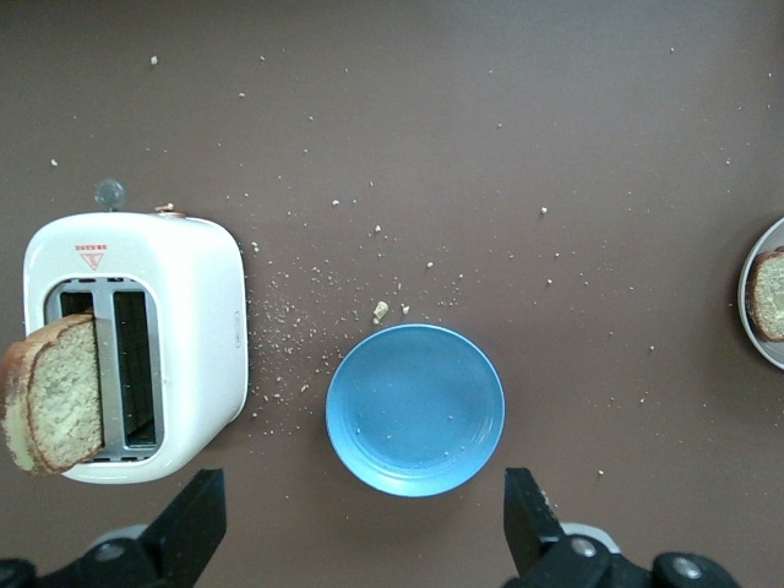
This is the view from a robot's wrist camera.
Operator: Which image direction, right or left, takes a centred tool away from the toaster?
Robot: Right
Operator: If a curtain were drawn across the photo starting from the right edge, would the toaster be hidden before the centre is?
Robot: No
